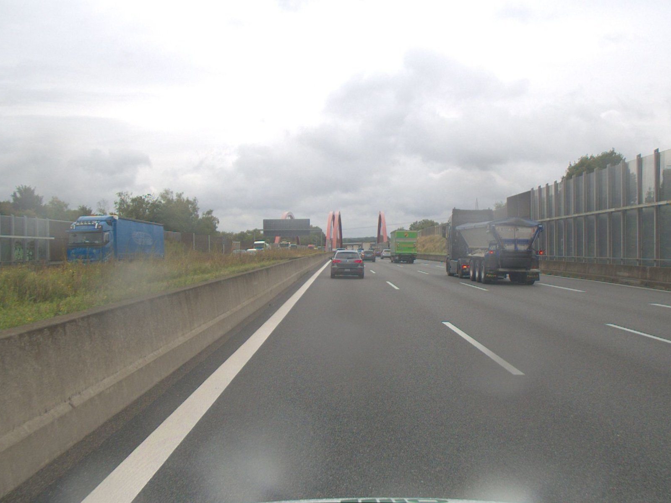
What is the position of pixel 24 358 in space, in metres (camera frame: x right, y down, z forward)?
(-2.13, 0.70, 4.72)

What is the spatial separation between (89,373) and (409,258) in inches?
2905

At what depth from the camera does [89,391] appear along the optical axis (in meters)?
5.81

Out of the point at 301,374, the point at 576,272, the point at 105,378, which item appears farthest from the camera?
the point at 576,272

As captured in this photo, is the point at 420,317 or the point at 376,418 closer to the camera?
the point at 376,418

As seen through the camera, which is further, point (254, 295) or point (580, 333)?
point (254, 295)

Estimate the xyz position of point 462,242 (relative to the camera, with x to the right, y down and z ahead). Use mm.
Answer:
(7402, -472, 39305)

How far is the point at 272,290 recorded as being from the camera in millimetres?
20818

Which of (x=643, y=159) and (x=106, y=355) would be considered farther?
(x=643, y=159)

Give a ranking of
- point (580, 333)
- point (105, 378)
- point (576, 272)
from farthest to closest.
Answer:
point (576, 272) > point (580, 333) > point (105, 378)

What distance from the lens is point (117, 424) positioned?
598 cm

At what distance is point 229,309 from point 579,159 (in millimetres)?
47423

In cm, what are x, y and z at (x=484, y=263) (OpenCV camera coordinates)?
(702, 53, 3164)

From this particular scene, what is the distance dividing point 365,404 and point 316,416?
742 millimetres

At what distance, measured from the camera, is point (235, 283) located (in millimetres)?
14232

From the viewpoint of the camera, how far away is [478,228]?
3348cm

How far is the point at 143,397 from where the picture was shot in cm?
701

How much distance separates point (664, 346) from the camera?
11019 mm

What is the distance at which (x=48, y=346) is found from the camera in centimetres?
513

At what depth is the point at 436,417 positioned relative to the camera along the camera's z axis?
20.2 ft

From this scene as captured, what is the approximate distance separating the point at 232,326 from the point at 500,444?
8.14 m

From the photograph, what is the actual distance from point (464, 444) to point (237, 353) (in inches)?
201

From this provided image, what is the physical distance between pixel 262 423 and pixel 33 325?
6.67ft
